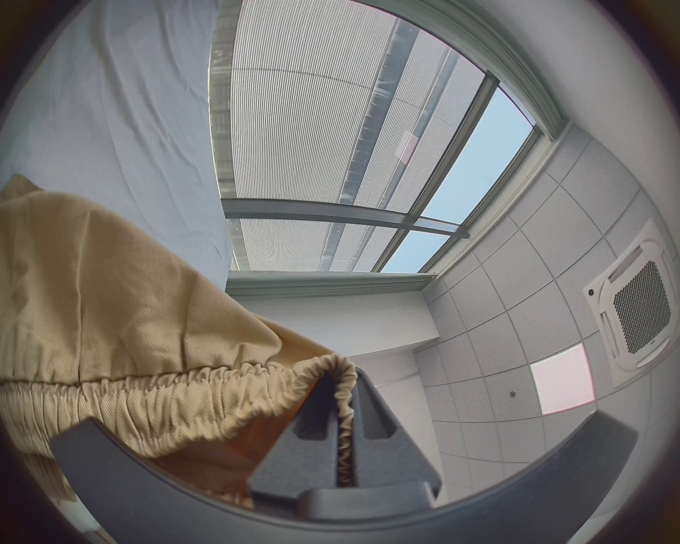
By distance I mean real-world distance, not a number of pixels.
> Please compute the straight-line distance between the point at x=409, y=336 and the point at x=370, y=173.
2.11 metres
> Please compute the straight-line distance between the point at x=314, y=279 and the point at x=503, y=272.
2.10 metres
> Please compute the straight-line distance between the point at x=424, y=318 and the point at x=418, y=313.
0.12 metres
